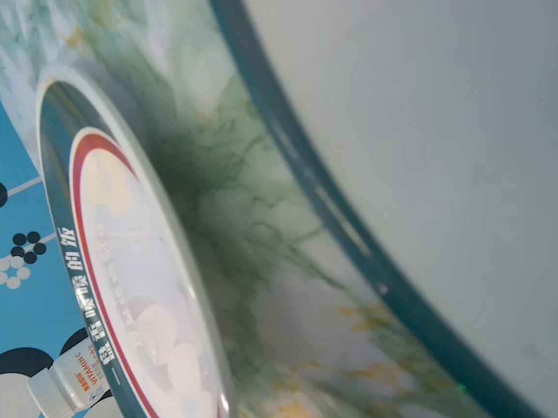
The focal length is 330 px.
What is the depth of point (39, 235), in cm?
35.1
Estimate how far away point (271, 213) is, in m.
0.078
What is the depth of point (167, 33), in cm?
7.7
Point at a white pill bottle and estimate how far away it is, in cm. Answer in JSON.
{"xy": [69, 385], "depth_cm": 24.8}
